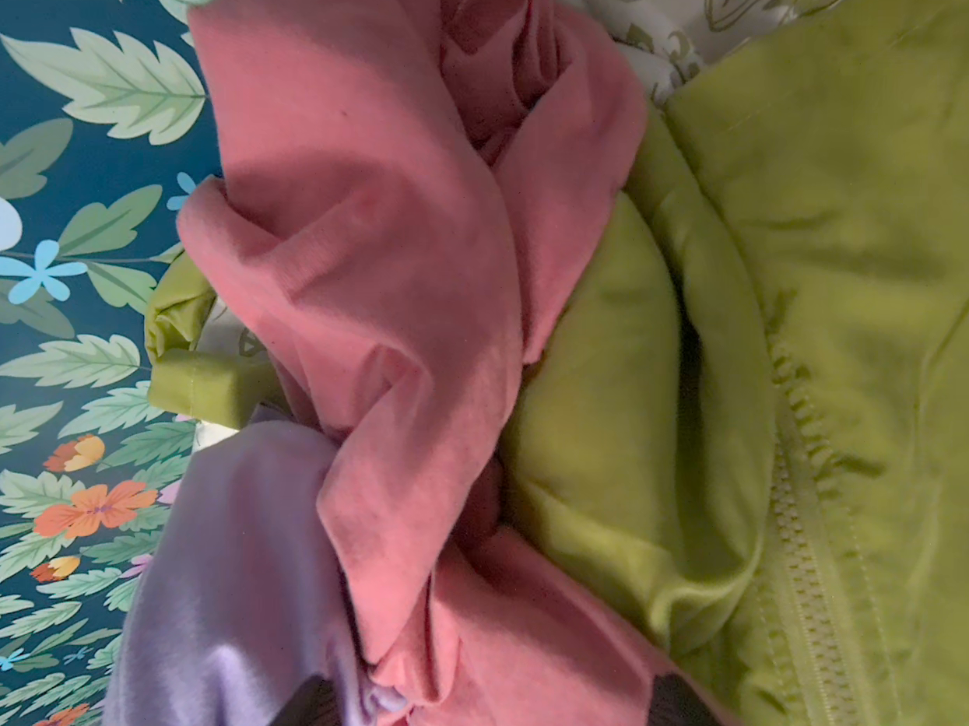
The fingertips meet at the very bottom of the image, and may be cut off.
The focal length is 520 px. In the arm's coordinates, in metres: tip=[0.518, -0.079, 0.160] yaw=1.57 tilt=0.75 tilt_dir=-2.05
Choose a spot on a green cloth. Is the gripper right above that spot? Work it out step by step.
Green cloth: at (861, 390)
Going straight down, the gripper lands at: (577, 616)
Error right in the picture ~ 0.045 m
Error up in the picture ~ 0.046 m
Picture right, in the arm's axes = (cos(yaw), sin(yaw)) = (cos(1.57), sin(1.57)) = (0.001, 1.000)
Picture up, in the arm's axes = (-sin(yaw), cos(yaw)) = (-1.000, 0.001)
Move = error right * picture right + error up * picture up = 0.045 * (0.001, 1.000) + 0.046 * (-1.000, 0.001) = (-0.046, 0.045) m
Target = tip + move = (0.518, -0.079) + (-0.046, 0.045) = (0.472, -0.034) m
Length of the move = sqrt((-0.046)**2 + 0.045**2) = 0.064 m
Lined up (within 0.02 m)? 0.064 >= 0.02, so no
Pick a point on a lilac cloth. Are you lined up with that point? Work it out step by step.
Lilac cloth: at (239, 620)
Going straight down, the gripper lands at: (577, 616)
Error right in the picture ~ -0.080 m
Error up in the picture ~ -0.012 m
Picture right, in the arm's axes = (cos(yaw), sin(yaw)) = (cos(1.57), sin(1.57)) = (0.001, 1.000)
Picture up, in the arm's axes = (-sin(yaw), cos(yaw)) = (-1.000, 0.001)
Move = error right * picture right + error up * picture up = -0.080 * (0.001, 1.000) + (-0.012) * (-1.000, 0.001) = (0.012, -0.080) m
Target = tip + move = (0.518, -0.079) + (0.012, -0.080) = (0.530, -0.159) m
Length of the move = sqrt(0.012**2 + (-0.080)**2) = 0.081 m
Lined up (within 0.02 m)? 0.081 >= 0.02, so no
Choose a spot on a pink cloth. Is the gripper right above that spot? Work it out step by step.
Pink cloth: at (431, 111)
Going straight down, the gripper lands at: (577, 616)
Error right in the picture ~ -0.034 m
Error up in the picture ~ 0.107 m
Picture right, in the arm's axes = (cos(yaw), sin(yaw)) = (cos(1.57), sin(1.57)) = (0.001, 1.000)
Picture up, in the arm's axes = (-sin(yaw), cos(yaw)) = (-1.000, 0.001)
Move = error right * picture right + error up * picture up = -0.034 * (0.001, 1.000) + 0.107 * (-1.000, 0.001) = (-0.107, -0.034) m
Target = tip + move = (0.518, -0.079) + (-0.107, -0.034) = (0.411, -0.113) m
Length of the move = sqrt((-0.107)**2 + (-0.034)**2) = 0.112 m
Lined up (within 0.02 m)? 0.112 >= 0.02, so no
